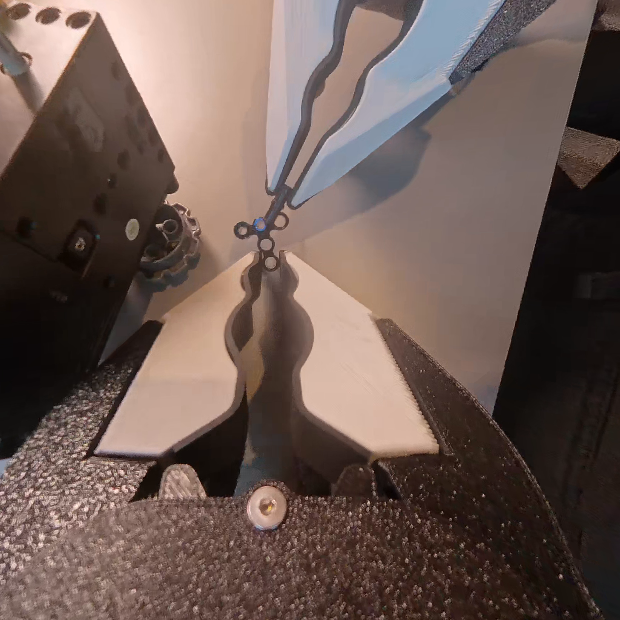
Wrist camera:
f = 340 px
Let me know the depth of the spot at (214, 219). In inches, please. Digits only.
6.5
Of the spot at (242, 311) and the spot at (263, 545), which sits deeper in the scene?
spot at (242, 311)
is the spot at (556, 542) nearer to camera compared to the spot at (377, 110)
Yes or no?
Yes.
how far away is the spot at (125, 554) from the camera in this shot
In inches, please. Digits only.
1.8
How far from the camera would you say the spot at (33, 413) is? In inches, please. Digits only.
3.3
